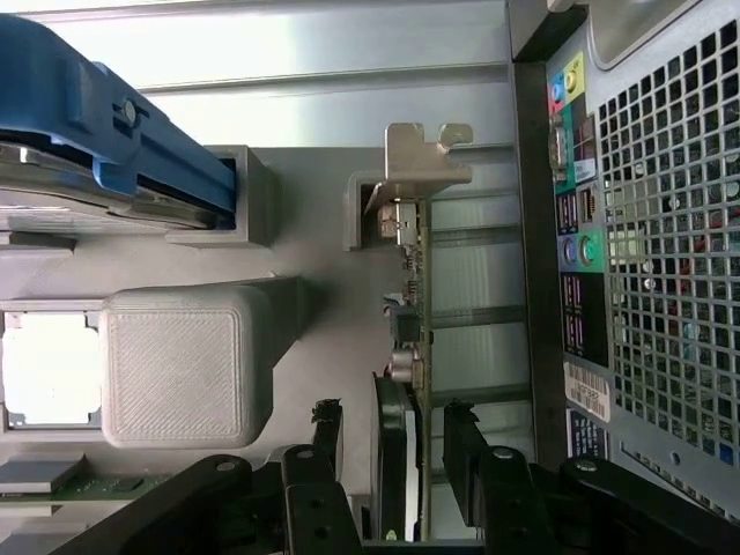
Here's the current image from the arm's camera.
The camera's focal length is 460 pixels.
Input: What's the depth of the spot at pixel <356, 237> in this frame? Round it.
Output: 0.18 metres.
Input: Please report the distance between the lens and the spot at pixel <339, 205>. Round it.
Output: 0.22 metres.
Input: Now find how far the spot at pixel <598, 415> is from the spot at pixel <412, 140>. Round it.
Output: 0.15 metres.
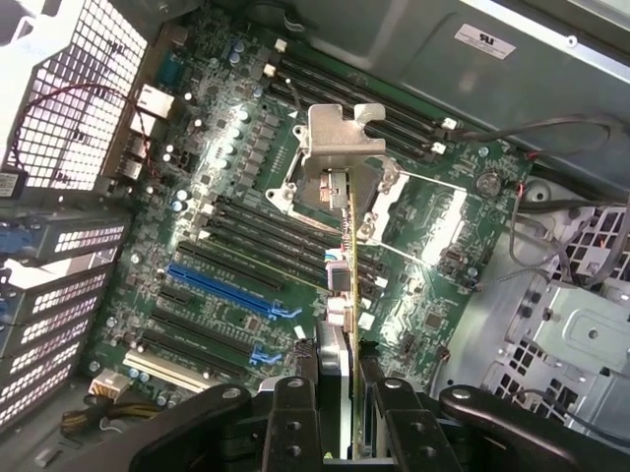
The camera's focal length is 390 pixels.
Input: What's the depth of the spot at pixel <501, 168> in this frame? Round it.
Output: 0.32 metres.
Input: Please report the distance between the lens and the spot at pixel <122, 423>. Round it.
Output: 0.30 metres.
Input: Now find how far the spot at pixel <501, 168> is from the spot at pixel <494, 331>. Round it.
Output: 0.15 metres.
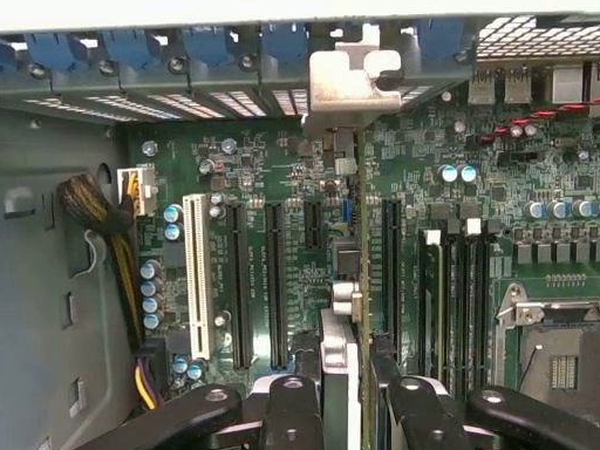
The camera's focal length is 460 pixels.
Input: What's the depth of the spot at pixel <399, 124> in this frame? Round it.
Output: 0.24 metres.
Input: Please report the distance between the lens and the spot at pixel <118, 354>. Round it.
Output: 0.24 metres.
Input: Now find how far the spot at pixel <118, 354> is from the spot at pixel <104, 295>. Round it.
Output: 0.03 metres.
